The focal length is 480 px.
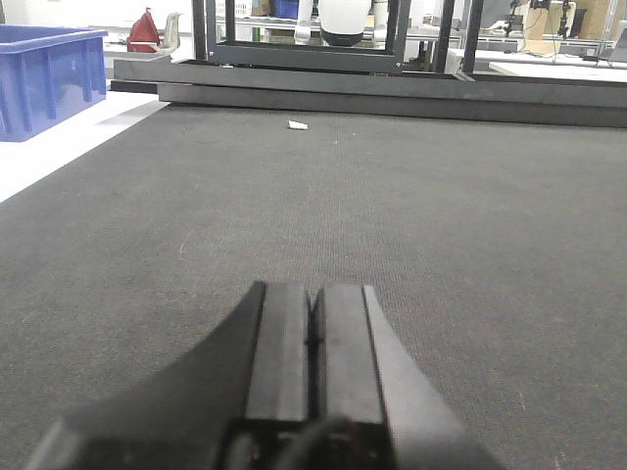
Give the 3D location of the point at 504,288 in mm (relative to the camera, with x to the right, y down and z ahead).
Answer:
(165, 61, 399)

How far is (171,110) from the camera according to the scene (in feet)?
3.152

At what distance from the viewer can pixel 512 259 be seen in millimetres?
447

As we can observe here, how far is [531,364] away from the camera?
12.37 inches

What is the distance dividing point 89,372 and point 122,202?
27.1 centimetres

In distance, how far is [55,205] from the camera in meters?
0.517

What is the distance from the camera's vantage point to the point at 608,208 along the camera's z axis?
1.895ft

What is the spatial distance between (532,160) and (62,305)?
0.678 metres

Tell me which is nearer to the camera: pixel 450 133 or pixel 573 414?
pixel 573 414

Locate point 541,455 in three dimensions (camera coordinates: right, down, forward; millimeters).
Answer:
(123, 125, 251)

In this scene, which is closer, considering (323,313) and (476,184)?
(323,313)

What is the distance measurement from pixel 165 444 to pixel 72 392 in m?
0.254

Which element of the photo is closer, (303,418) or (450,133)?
(303,418)

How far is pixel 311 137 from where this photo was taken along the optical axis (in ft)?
2.674

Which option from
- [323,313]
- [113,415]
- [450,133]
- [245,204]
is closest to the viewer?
[113,415]

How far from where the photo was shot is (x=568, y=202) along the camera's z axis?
589 mm

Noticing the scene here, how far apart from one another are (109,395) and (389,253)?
262mm

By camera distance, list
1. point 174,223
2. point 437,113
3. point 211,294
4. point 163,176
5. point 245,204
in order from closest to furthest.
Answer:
point 211,294, point 174,223, point 245,204, point 163,176, point 437,113

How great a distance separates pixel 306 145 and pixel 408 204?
257 mm

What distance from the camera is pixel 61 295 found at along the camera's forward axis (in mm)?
360

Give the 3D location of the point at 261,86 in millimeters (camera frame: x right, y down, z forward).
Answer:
(-82, -254, 971)

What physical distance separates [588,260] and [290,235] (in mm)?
277

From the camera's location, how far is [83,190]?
1.836 ft
